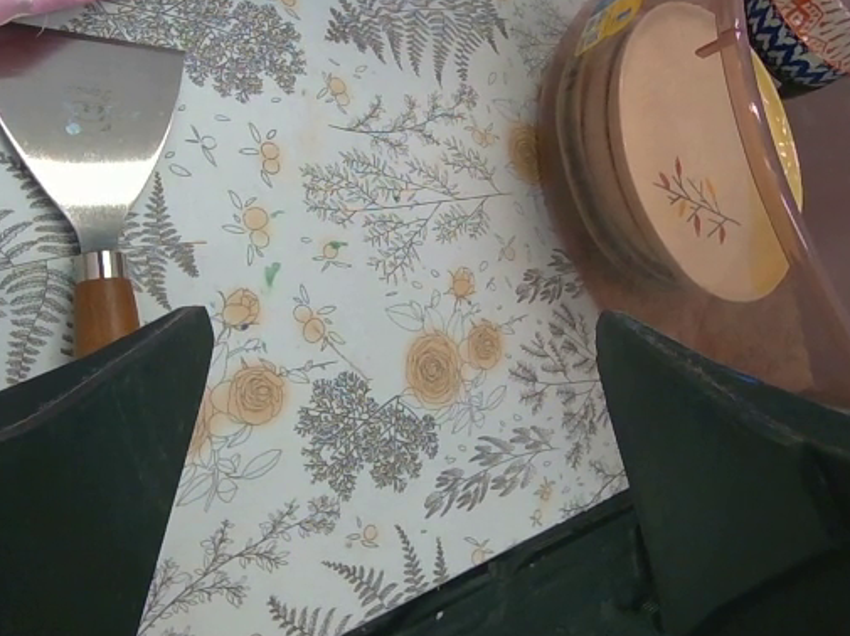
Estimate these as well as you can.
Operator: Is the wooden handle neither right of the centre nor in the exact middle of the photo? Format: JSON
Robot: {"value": "yes"}
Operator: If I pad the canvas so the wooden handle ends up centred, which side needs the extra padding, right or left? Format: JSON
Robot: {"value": "left"}
